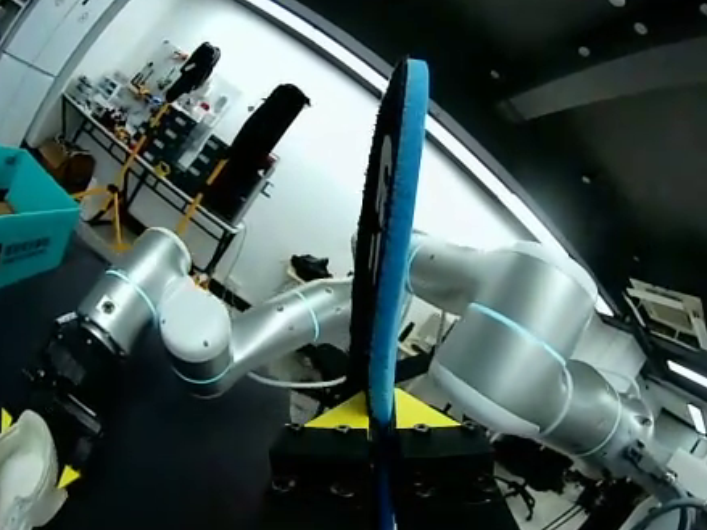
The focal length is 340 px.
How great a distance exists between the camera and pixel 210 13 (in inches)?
104.71

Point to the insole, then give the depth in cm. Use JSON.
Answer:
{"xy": [393, 237], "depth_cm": 8.4}

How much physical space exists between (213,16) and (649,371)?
26.583 ft

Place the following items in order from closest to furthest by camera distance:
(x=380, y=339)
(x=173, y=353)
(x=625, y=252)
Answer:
1. (x=380, y=339)
2. (x=173, y=353)
3. (x=625, y=252)

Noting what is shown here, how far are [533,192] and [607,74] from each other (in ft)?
5.891

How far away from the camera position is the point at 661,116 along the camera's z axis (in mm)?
1573

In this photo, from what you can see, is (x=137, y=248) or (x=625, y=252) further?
(x=625, y=252)

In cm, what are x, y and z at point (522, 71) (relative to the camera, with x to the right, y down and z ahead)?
(148.0, -175.0, 242.2)

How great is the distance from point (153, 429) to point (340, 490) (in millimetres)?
559

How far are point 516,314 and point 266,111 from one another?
2188 mm

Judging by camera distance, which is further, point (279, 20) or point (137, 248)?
point (279, 20)

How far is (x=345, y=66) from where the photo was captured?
3.001 meters

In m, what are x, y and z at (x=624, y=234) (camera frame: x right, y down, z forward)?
(3.341, -0.378, 3.238)

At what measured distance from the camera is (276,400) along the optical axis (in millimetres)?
830

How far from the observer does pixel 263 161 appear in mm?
2316

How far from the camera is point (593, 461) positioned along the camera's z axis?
1.110 ft

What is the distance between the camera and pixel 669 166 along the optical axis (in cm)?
185.4

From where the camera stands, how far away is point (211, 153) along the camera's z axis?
8.271 ft
